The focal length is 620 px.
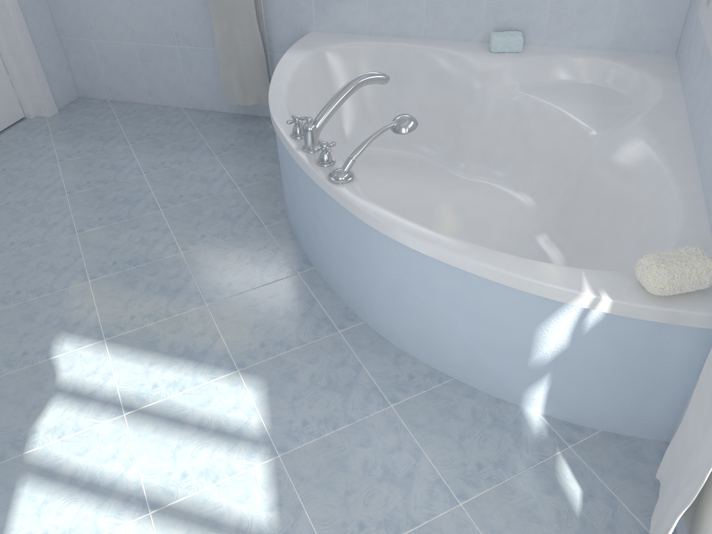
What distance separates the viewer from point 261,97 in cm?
305

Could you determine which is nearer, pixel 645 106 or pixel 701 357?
pixel 701 357

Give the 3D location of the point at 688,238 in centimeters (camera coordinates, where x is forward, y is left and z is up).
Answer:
(150, -81, 7)

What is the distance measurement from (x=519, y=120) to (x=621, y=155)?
0.58 meters

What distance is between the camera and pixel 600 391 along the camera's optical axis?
1.53m

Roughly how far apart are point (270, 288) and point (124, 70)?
6.16 feet

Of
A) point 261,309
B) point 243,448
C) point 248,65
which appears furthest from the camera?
point 248,65

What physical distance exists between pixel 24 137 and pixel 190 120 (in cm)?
83

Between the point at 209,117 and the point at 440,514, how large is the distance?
242 cm

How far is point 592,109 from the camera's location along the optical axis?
227cm

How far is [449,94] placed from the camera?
8.52 feet

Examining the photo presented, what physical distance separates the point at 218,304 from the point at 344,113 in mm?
1143

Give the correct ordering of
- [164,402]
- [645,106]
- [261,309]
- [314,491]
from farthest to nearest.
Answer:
[645,106], [261,309], [164,402], [314,491]

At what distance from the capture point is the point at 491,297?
1514 mm

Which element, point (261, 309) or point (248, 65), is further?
point (248, 65)

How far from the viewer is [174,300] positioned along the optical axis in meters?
2.09

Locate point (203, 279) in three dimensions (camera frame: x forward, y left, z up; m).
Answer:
(2.17, 0.54, -0.04)

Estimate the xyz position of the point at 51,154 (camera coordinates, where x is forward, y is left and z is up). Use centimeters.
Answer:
(297, 146, 54)

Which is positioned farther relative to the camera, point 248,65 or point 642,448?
point 248,65

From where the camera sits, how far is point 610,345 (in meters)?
1.43

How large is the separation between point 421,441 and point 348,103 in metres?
1.66

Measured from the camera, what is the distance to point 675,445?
128 cm

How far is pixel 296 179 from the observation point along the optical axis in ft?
6.78
